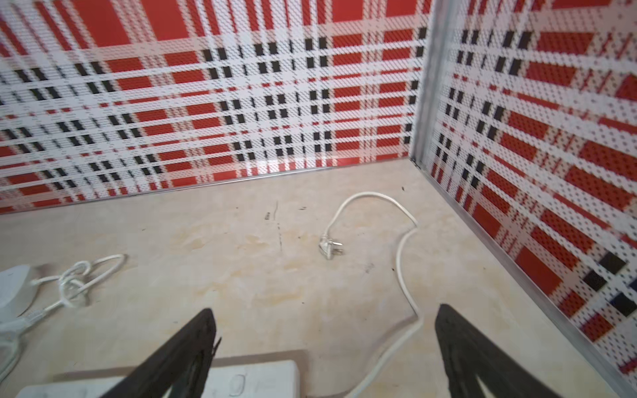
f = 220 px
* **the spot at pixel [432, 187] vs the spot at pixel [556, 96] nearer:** The spot at pixel [556, 96]
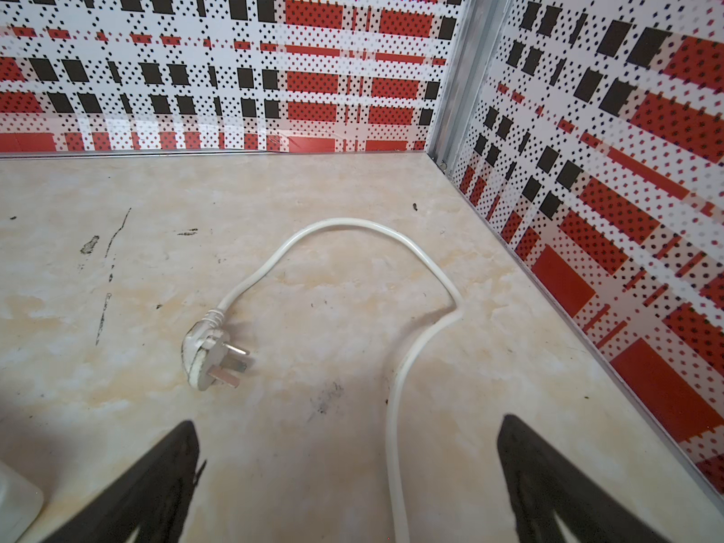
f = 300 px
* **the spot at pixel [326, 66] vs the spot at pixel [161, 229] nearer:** The spot at pixel [161, 229]
